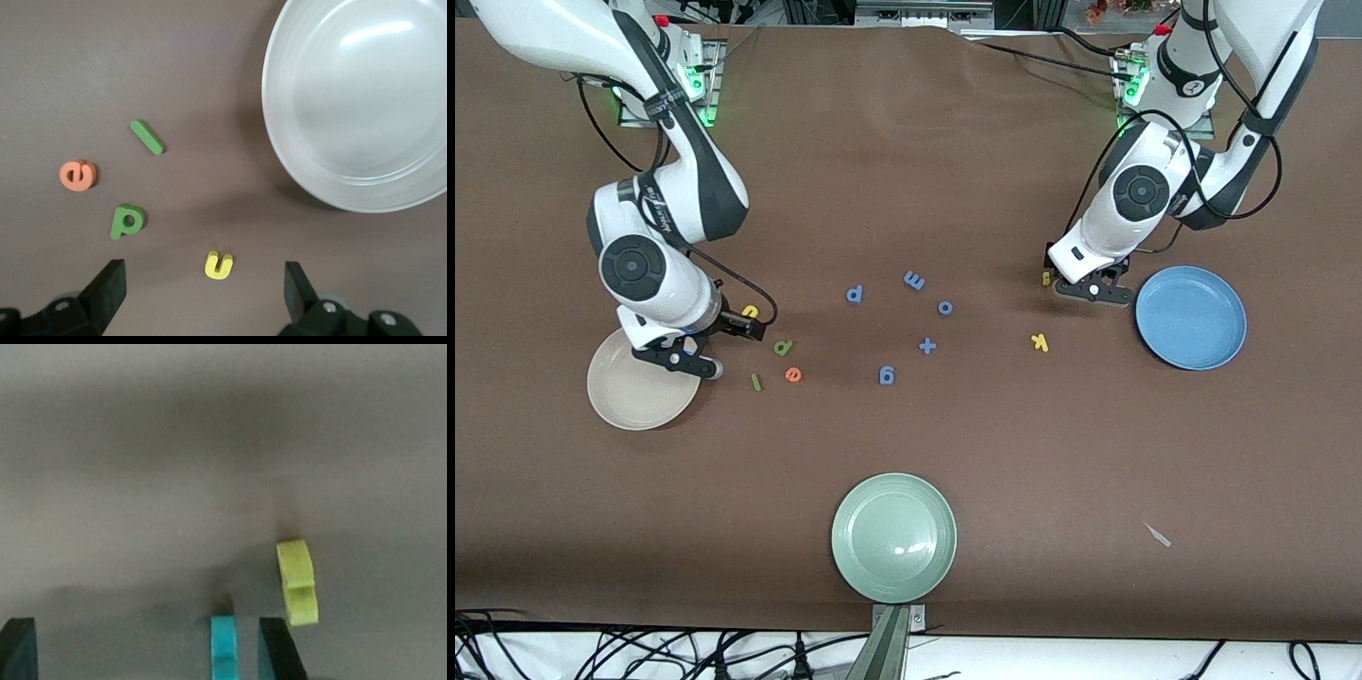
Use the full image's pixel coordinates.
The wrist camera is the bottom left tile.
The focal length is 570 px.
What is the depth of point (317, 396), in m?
0.165
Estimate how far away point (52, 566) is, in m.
0.177
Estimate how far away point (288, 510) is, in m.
0.174
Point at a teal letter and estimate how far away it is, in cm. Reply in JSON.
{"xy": [222, 667], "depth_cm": 17.8}
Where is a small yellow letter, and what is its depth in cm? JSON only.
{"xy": [295, 582], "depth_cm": 16.3}
